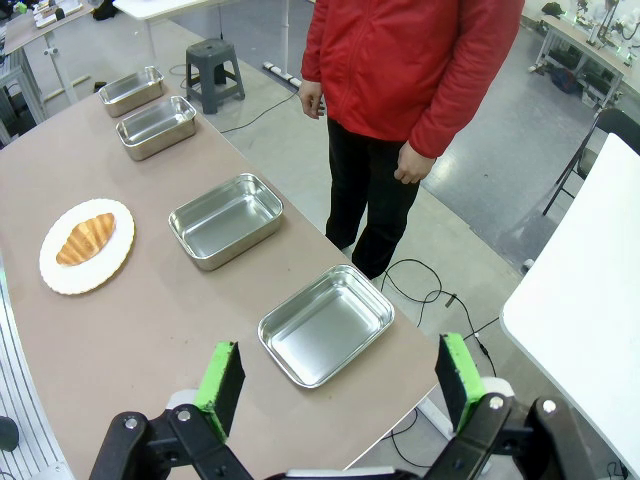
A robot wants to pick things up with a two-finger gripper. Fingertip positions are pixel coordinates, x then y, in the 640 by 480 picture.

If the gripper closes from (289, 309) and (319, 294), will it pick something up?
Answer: No

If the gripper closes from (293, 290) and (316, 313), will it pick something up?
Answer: Yes

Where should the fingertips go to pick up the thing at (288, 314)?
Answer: [[298, 282], [320, 314]]

